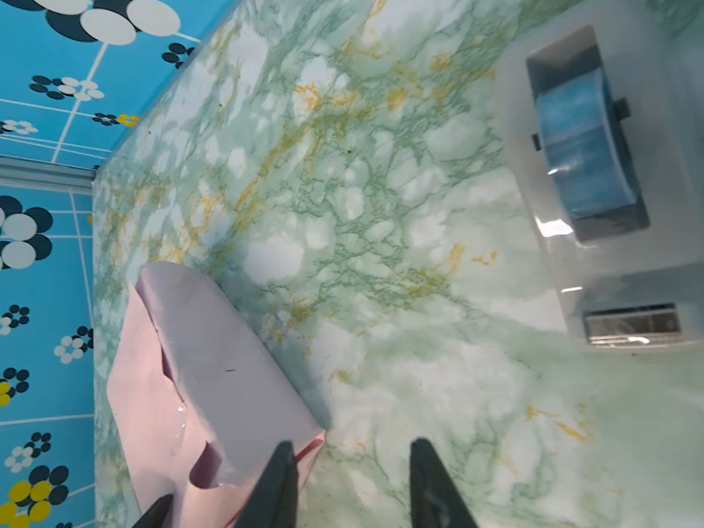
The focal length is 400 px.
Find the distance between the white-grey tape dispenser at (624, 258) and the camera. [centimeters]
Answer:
13.6
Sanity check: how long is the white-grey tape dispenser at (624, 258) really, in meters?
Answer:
0.107
